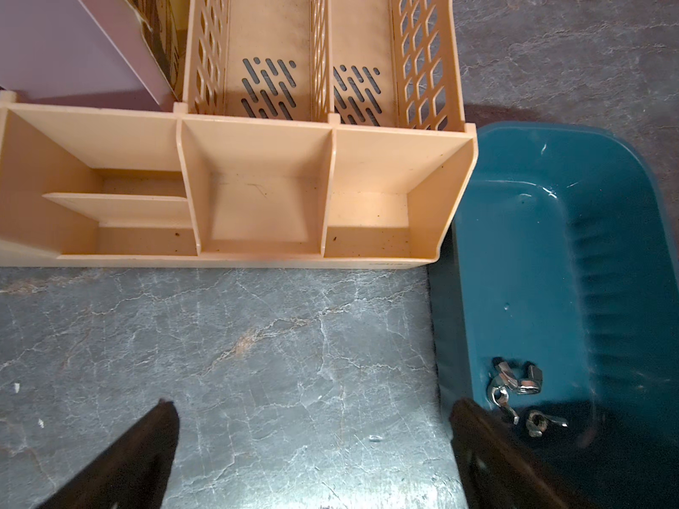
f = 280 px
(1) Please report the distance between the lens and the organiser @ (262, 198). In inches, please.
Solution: 7.9
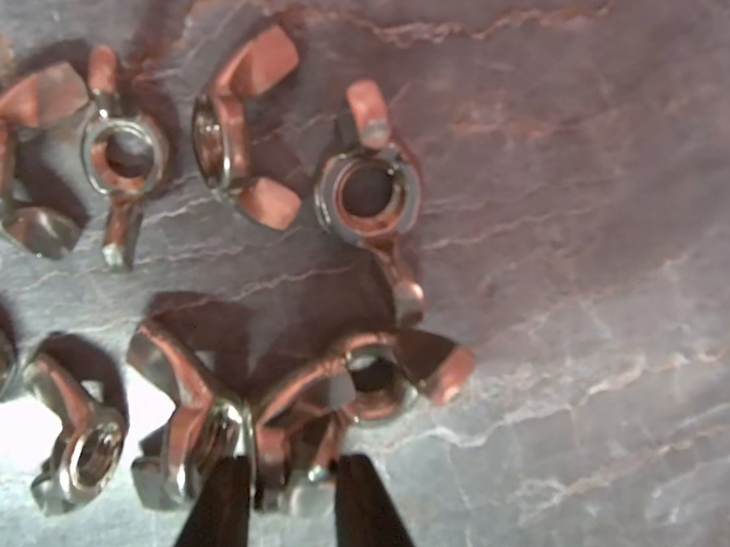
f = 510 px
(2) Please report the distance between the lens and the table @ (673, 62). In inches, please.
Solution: 4.1
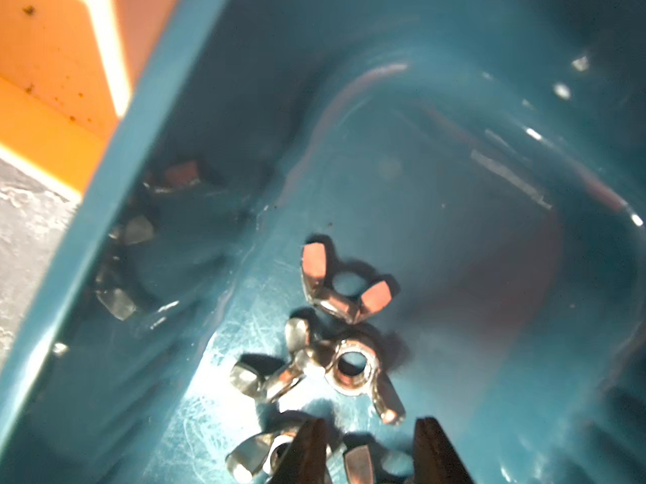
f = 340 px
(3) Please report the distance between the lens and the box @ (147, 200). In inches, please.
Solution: 2.6
